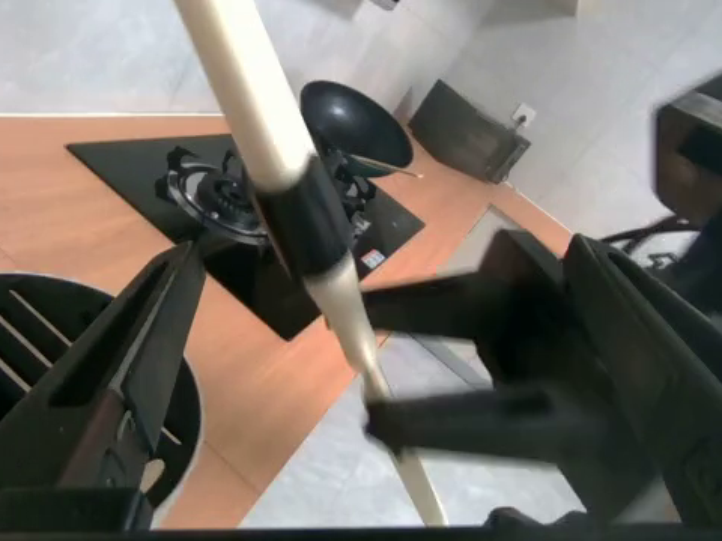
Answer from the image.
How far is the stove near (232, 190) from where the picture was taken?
Approximately 657 millimeters.
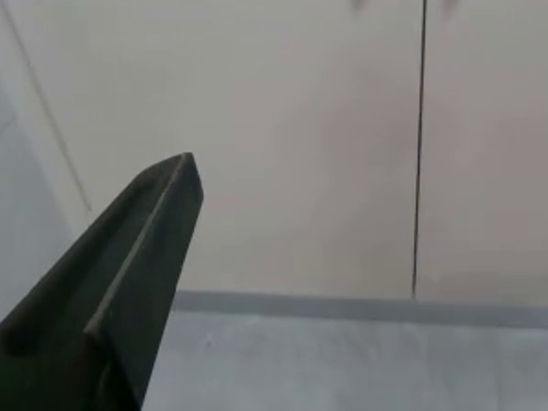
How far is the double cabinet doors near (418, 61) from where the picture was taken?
Approximately 570 millimeters.
